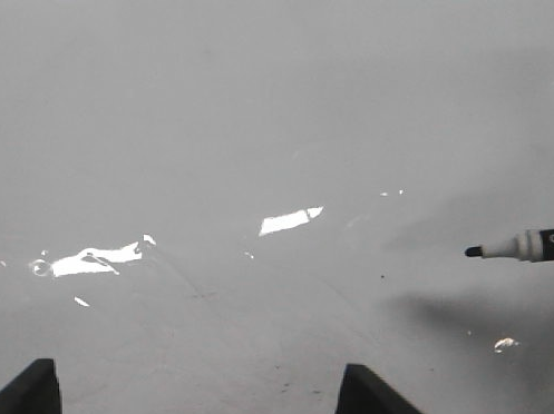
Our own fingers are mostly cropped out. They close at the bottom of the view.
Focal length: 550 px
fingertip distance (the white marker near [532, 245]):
18.6 centimetres.
